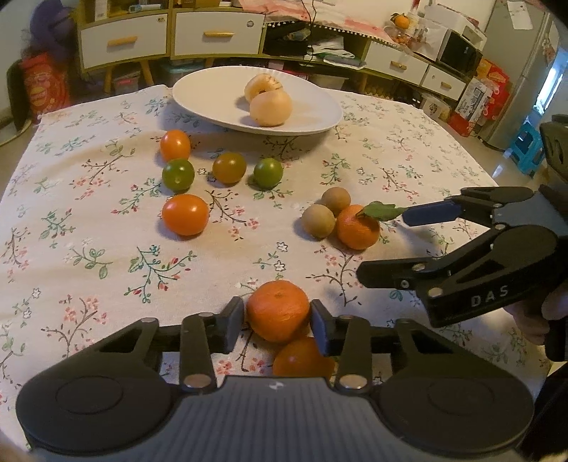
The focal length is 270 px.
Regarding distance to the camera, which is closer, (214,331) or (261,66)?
(214,331)

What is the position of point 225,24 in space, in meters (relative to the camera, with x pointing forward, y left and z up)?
(0.764, 0.197, 0.866)

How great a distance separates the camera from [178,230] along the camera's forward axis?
0.18 m

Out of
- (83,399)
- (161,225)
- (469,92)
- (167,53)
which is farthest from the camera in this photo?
(469,92)

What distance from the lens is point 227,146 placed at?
0.888ft

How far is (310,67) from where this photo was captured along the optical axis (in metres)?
1.03

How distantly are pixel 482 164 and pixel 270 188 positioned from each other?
5.805 feet

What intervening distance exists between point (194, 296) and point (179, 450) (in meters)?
0.13

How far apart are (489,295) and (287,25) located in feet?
3.92

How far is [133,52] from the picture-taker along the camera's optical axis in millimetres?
722

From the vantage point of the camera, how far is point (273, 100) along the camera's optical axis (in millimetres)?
265

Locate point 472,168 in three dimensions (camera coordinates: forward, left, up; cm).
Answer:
(38.4, -37.4, 14.2)

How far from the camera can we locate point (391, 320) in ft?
0.59

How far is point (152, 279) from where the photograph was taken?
0.543 ft

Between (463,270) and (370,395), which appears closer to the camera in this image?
(370,395)

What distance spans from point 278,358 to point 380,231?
6.01 inches

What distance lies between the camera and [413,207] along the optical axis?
0.20m

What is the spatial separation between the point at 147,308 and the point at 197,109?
22.1cm

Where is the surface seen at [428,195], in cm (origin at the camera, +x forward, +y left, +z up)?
(28.1, -18.8, 5.9)

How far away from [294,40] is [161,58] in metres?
0.58

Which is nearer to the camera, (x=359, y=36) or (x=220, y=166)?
(x=220, y=166)

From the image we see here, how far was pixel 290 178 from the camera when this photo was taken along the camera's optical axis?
0.26 m

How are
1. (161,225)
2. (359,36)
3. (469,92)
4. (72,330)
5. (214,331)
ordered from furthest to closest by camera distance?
(469,92) → (359,36) → (161,225) → (72,330) → (214,331)
